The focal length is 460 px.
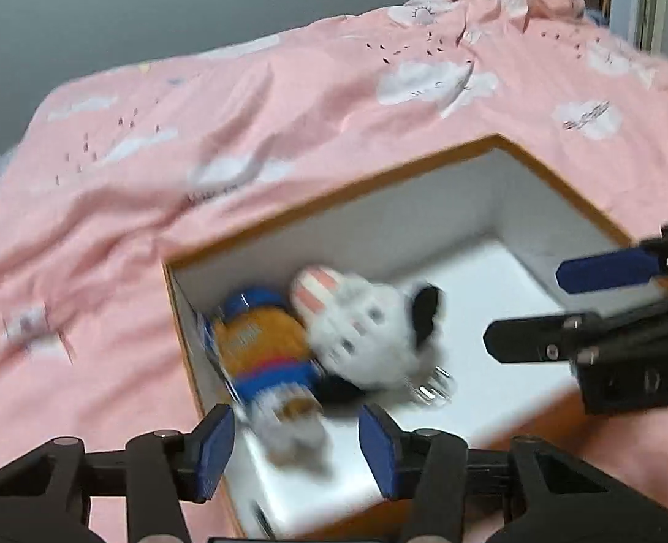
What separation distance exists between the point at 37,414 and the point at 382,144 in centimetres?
47.0

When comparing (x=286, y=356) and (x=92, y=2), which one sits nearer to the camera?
(x=286, y=356)

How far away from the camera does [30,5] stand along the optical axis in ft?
4.180

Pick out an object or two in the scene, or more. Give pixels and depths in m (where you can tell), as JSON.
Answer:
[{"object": "bed", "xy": [111, 171], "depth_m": 0.463}, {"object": "box", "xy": [332, 202], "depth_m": 0.349}, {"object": "keyring", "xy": [430, 389]}]

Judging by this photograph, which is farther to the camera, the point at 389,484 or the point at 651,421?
the point at 651,421

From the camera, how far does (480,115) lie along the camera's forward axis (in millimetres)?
620

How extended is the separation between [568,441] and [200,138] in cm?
49.2

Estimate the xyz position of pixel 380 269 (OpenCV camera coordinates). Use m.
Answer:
(0.042, -0.002, 0.409)

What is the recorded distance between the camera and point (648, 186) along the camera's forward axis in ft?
1.477

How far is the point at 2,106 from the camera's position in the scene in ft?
4.844

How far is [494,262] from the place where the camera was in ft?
1.361

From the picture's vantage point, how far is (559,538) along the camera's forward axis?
0.056 meters

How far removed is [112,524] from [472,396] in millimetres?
269

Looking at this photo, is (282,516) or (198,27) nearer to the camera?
(282,516)

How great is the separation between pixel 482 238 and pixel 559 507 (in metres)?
0.395

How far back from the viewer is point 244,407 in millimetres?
305

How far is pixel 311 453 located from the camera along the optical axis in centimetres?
31.0

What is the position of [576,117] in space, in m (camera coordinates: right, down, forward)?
(0.385, -0.246, 0.620)
